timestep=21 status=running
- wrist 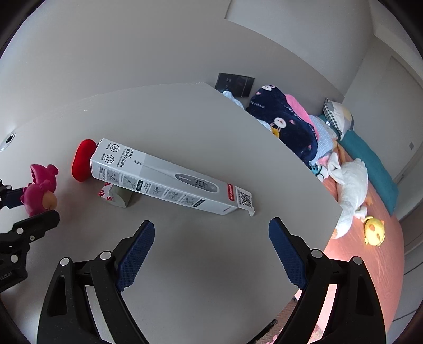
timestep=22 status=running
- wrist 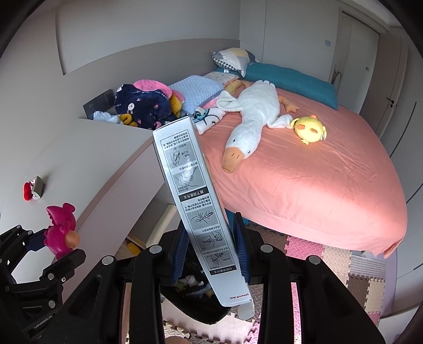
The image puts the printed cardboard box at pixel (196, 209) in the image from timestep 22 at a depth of ten centimetres.
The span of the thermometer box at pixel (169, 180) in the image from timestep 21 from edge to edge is three centimetres.
